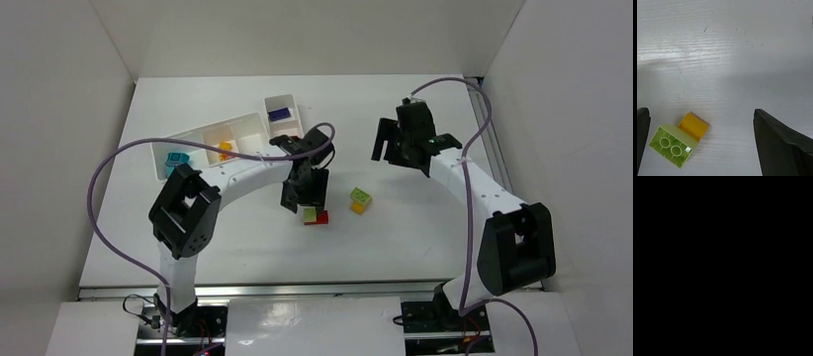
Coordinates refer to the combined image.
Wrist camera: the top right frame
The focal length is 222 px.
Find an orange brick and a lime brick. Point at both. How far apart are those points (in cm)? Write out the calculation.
Orange brick: pixel (694, 126), depth ≈ 26.6 cm
Lime brick: pixel (671, 146), depth ≈ 25.2 cm
Difference in the image plane ≈ 3.2 cm
Depth difference = 26.6 − 25.2 = 1.4 cm
Total distance = √(difference in the image plane² + depth difference²) = √(3.2² + 1.4²) = 3.5 cm
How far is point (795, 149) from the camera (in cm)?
8.0
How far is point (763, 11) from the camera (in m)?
0.240
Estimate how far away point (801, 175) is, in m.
0.071
